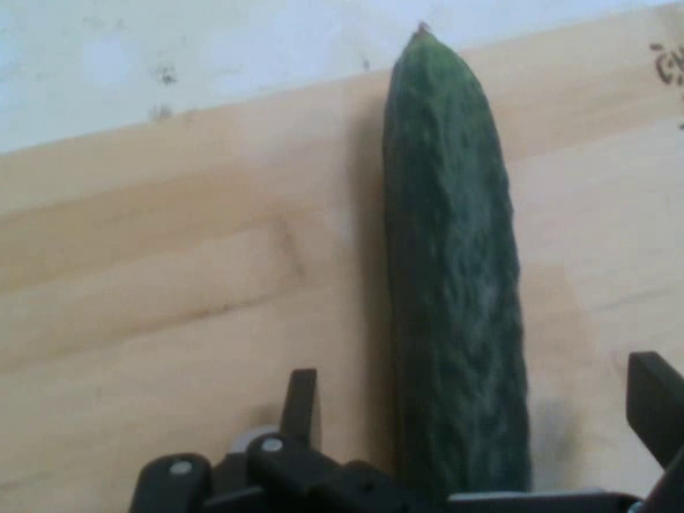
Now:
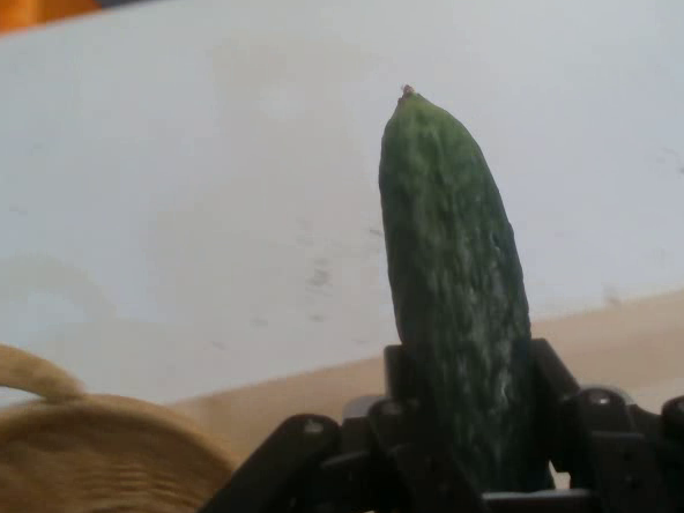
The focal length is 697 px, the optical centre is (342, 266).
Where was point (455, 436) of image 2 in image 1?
moved
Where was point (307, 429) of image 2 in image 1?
on the gripper
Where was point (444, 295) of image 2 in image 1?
moved
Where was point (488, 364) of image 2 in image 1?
moved
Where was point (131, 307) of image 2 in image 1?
out of view
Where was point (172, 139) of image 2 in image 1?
out of view
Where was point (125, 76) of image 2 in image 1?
out of view
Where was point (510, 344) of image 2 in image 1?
moved
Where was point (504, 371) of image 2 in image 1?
moved
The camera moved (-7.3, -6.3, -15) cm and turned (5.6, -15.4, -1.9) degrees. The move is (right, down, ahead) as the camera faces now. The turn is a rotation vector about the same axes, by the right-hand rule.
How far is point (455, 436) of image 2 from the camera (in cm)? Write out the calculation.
Same point in image 1: it moved, so can't triangulate
Depth by eye ≈ 14.9 cm
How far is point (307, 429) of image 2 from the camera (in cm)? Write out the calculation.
Same point in image 1: it moves with the camera, so can't triangulate
Depth by eye ≈ 13.0 cm
